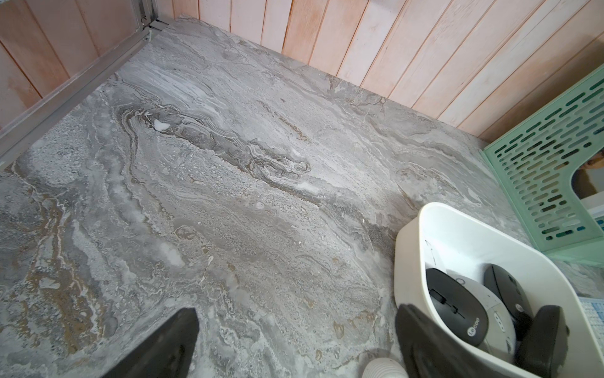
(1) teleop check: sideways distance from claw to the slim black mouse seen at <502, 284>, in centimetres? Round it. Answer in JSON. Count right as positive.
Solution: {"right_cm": 29}
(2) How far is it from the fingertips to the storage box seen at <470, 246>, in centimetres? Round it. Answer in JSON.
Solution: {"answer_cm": 34}
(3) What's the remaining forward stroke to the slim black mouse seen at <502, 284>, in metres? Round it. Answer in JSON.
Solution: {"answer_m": 0.15}
